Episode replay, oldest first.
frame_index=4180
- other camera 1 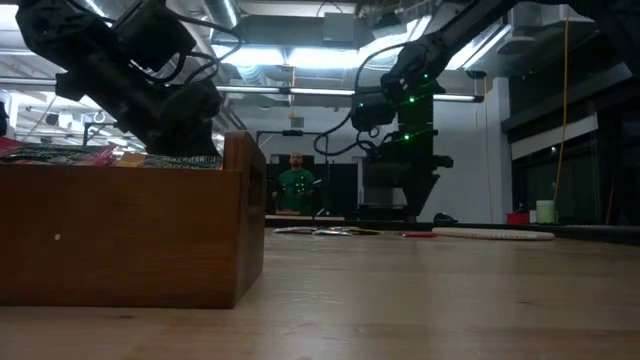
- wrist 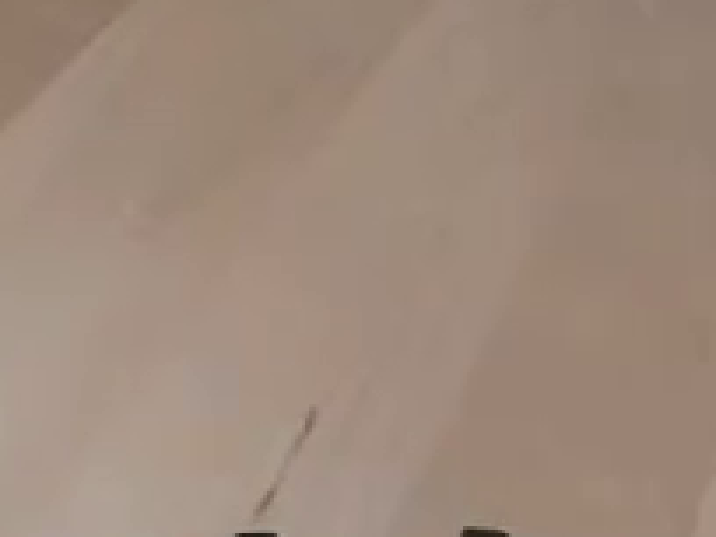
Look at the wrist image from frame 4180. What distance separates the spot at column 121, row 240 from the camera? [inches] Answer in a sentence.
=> Judging by eye, the spot at column 121, row 240 is 7.6 inches from the camera.
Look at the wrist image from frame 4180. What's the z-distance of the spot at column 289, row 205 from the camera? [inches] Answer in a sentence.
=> The spot at column 289, row 205 sits 8.3 inches from the camera.
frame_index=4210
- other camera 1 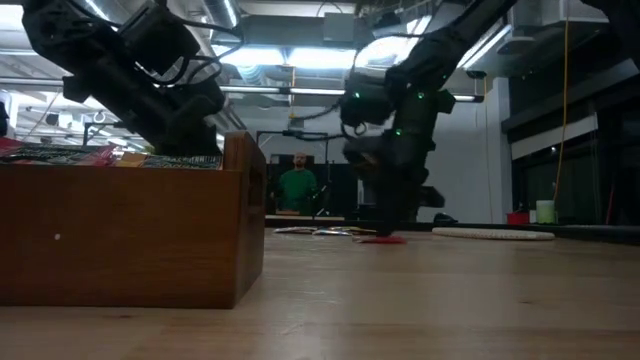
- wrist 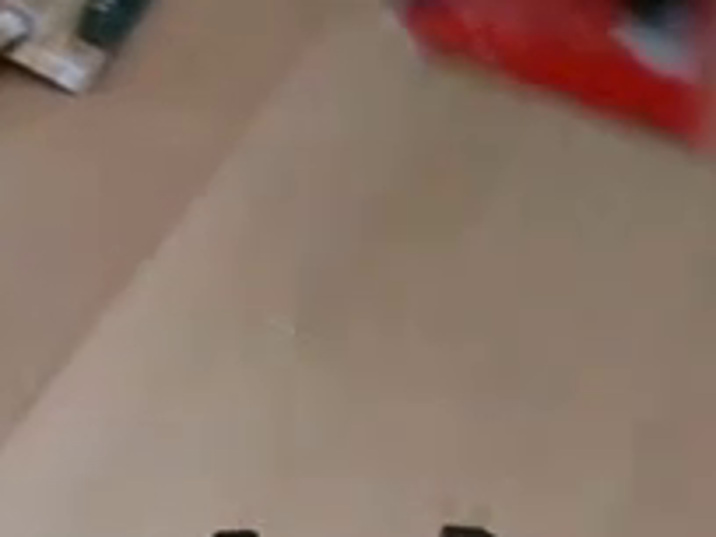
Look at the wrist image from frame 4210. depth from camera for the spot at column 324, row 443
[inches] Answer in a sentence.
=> The spot at column 324, row 443 appears at a camera distance of 7.5 inches.
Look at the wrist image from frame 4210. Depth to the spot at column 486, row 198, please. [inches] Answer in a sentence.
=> Measured from the camera, the spot at column 486, row 198 is 9.2 inches away.
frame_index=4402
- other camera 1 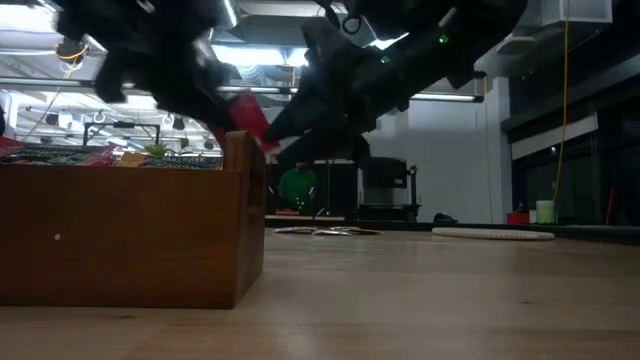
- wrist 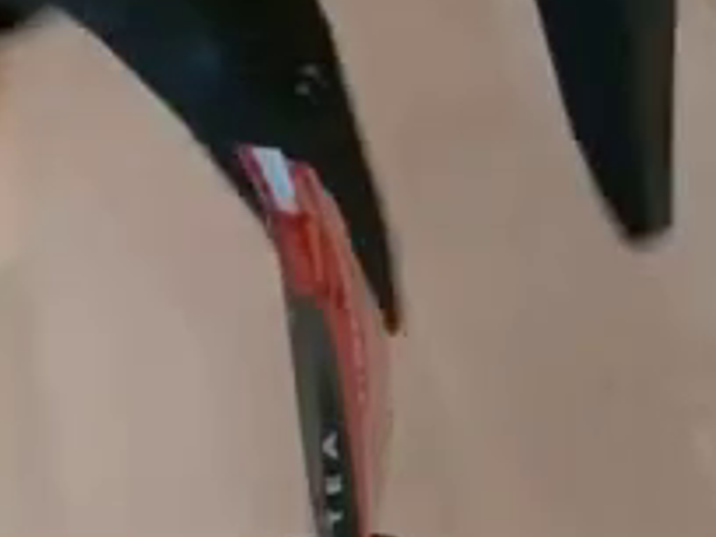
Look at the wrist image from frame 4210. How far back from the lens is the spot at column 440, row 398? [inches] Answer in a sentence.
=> The camera's distance to the spot at column 440, row 398 comes out to 7.9 inches.
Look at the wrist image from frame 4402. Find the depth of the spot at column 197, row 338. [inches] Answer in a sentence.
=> Measured from the camera, the spot at column 197, row 338 is 11.0 inches away.
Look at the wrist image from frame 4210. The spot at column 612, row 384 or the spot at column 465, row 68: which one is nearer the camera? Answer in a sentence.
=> Looking at the spot at column 612, row 384 and the spot at column 465, row 68, what sits nearer the lens is the spot at column 612, row 384.
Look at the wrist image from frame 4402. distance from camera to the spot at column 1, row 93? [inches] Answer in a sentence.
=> Measured from the camera, the spot at column 1, row 93 is 13.8 inches away.
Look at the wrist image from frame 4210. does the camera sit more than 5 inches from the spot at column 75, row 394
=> Yes
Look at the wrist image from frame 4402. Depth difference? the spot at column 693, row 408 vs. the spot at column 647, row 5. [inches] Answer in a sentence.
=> The distance from the camera to the spot at column 693, row 408 exceeds that to the spot at column 647, row 5 by 3.8 inches.
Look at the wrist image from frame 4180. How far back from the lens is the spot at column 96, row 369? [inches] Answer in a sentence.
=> Seen from the camera, the spot at column 96, row 369 lies at a depth of 7.0 inches.
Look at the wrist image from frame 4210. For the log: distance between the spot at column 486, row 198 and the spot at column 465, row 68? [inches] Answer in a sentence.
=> distance from the spot at column 486, row 198 to the spot at column 465, row 68 is roughly 1.5 inches
